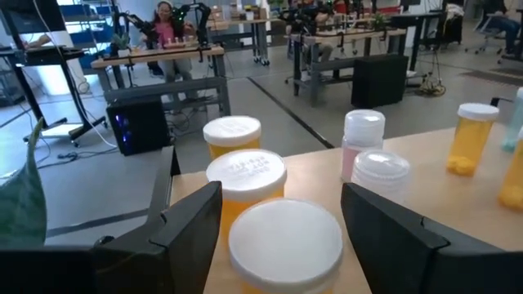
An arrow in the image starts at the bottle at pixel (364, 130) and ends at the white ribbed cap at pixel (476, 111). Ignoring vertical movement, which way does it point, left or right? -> right
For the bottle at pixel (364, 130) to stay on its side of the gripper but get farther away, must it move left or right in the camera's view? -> right
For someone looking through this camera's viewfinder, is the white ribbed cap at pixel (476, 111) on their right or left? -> right
